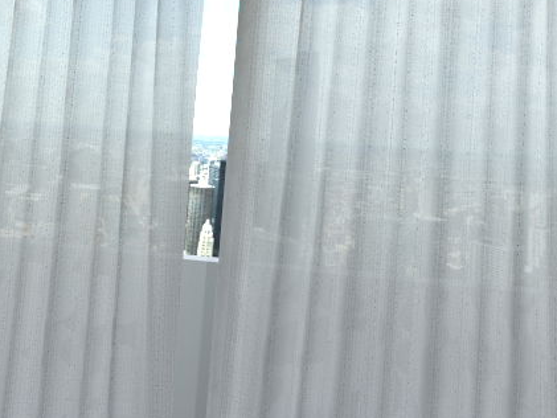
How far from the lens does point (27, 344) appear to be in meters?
4.07

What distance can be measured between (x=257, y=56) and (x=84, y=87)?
2.11ft

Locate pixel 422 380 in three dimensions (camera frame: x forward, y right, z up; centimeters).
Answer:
(360, 43, -50)

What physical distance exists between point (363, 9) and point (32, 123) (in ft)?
4.07

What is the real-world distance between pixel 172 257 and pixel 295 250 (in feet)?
1.45

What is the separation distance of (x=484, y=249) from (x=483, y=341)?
0.27 meters

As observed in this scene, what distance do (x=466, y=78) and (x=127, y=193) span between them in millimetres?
1176

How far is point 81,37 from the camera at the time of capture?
3.96m

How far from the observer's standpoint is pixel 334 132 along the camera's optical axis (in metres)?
3.69

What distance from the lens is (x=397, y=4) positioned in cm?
366

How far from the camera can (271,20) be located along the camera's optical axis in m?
3.75

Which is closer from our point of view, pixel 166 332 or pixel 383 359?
pixel 383 359

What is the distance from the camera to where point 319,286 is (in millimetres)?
3697

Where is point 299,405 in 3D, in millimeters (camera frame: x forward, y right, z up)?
(3702, 65, -594)

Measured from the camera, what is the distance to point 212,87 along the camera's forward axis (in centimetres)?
398

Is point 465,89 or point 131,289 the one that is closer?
point 465,89

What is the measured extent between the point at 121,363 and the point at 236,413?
0.42m

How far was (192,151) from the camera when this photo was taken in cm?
400

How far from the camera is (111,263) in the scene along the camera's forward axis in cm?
399

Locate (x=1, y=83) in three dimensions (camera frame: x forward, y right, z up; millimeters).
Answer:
(4138, -986, 444)
